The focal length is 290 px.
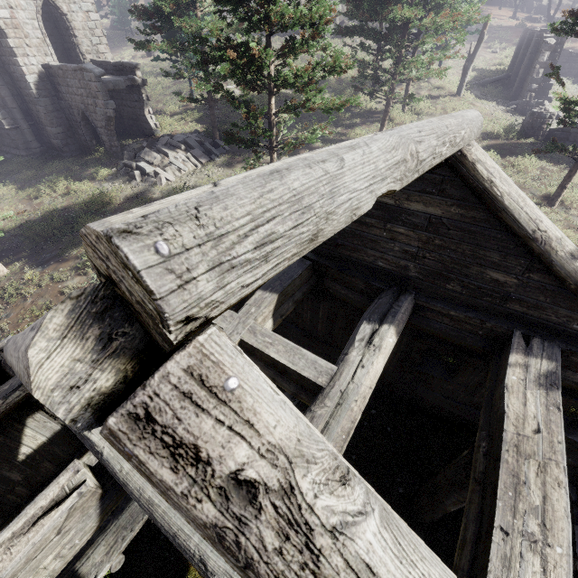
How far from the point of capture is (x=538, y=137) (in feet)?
62.1

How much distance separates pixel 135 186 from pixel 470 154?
17220 millimetres

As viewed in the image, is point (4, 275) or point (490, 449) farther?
point (4, 275)

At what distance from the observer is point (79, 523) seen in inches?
125

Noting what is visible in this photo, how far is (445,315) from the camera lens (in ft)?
17.0

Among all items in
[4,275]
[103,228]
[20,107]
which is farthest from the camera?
[20,107]

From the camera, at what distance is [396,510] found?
21.1 ft

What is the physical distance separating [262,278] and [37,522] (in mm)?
3847

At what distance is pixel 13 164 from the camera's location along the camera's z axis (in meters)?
19.6

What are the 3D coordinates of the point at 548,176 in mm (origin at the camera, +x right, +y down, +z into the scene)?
(14670, -6353, 16328)

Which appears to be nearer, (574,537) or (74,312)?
(74,312)

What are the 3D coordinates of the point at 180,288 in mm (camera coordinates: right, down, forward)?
(-302, -1, 803)

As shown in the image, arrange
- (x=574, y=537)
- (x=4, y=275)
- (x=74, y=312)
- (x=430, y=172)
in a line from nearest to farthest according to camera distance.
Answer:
(x=74, y=312) → (x=430, y=172) → (x=574, y=537) → (x=4, y=275)

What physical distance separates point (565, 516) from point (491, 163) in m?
4.11

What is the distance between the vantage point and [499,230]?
4.22m

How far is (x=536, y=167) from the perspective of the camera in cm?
1638

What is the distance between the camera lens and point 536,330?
462 centimetres

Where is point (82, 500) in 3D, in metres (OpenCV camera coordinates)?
(-2.20, 2.26, 3.08)

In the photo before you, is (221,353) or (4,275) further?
(4,275)

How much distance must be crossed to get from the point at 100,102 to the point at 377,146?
848 inches

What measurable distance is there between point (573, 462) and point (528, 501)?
459cm

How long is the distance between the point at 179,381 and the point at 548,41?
34609mm

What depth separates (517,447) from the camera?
330cm
